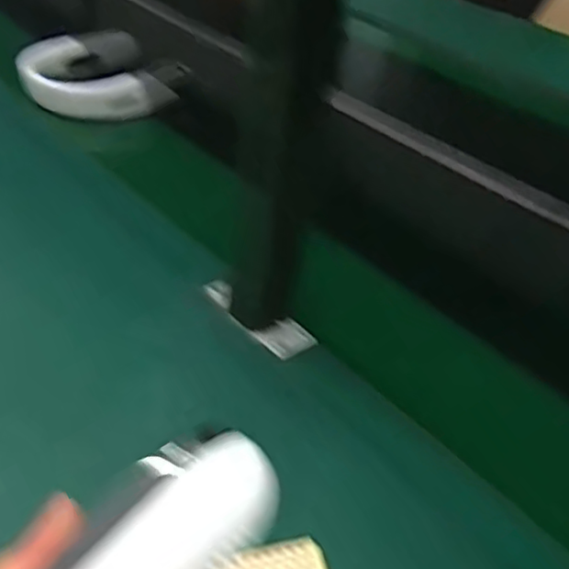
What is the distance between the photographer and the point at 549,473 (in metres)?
0.48

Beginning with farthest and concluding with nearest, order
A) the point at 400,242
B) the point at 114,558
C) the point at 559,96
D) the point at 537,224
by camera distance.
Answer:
the point at 559,96 > the point at 400,242 > the point at 537,224 > the point at 114,558

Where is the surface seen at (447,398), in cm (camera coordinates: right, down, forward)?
(13.2, 9.3, 53.1)

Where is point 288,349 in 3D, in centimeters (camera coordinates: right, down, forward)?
(0.3, 5.2, 52.8)

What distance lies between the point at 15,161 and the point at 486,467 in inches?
26.24

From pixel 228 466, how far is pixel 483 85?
1.27 m

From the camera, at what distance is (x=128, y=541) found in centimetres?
15.0

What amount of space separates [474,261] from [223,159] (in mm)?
386

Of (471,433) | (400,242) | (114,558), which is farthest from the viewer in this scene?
(400,242)

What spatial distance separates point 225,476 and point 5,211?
0.78m

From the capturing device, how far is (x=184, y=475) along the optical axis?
15.8 centimetres

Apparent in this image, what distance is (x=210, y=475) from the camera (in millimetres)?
159

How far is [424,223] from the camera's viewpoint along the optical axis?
904mm

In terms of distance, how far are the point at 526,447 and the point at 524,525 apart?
78 mm

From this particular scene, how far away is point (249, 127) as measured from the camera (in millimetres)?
951

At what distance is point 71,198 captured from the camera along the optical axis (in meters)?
0.86

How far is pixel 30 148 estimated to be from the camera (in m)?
0.83

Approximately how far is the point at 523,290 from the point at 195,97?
0.52 metres

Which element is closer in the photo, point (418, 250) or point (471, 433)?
point (471, 433)

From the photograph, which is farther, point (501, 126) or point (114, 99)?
point (501, 126)

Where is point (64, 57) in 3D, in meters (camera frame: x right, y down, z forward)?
(-0.313, -0.323, 0.924)

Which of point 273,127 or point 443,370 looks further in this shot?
point 273,127

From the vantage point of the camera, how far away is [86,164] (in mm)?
845
